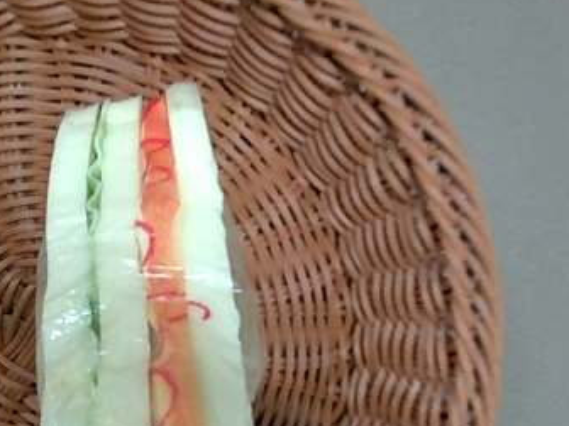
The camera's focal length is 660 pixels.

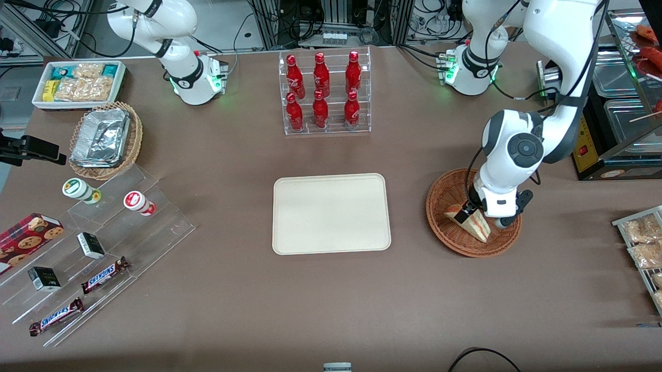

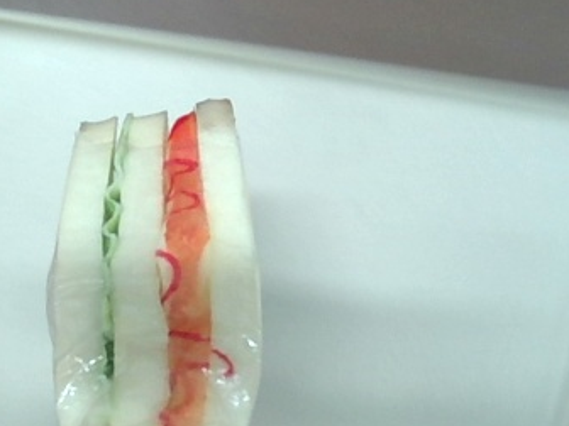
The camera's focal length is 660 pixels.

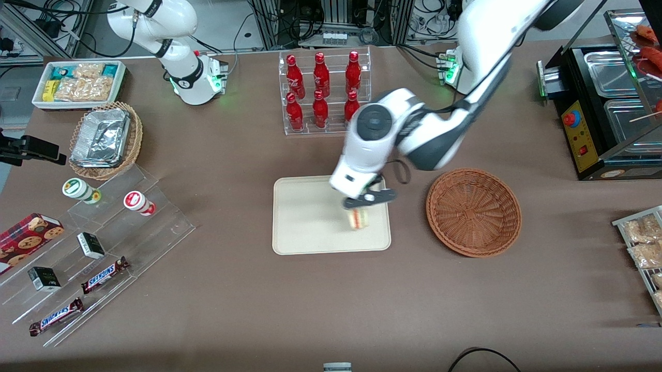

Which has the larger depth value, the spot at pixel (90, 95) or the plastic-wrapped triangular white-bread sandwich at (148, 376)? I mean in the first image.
The spot at pixel (90, 95)

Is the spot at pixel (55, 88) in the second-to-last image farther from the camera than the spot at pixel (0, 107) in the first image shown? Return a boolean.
True

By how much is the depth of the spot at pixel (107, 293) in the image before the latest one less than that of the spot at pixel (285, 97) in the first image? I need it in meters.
0.094 meters

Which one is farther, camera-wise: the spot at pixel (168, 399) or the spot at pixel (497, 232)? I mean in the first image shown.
The spot at pixel (497, 232)

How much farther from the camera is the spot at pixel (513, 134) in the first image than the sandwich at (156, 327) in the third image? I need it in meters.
0.140 meters

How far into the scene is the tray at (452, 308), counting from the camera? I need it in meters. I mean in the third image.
0.365 meters

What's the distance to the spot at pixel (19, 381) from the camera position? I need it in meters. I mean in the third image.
0.325 meters

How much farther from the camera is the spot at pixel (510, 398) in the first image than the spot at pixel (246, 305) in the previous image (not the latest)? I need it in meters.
0.138 meters

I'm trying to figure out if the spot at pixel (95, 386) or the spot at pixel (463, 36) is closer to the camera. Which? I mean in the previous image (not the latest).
The spot at pixel (95, 386)

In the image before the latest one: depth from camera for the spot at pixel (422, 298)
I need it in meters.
0.362 meters

